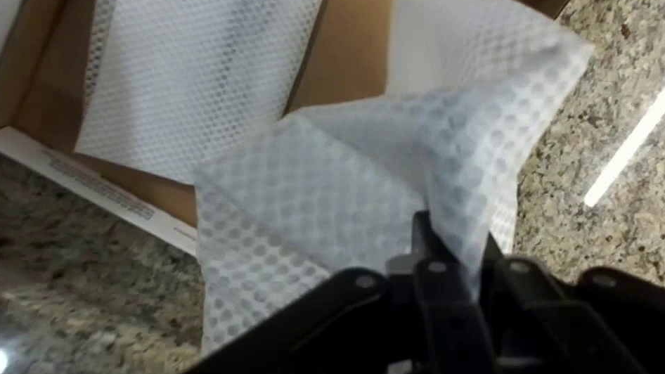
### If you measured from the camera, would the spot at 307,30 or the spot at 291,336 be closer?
the spot at 291,336

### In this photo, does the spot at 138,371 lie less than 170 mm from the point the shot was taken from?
no

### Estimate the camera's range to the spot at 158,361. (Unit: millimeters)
about 395 mm

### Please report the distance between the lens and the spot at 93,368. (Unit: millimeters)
about 395 mm

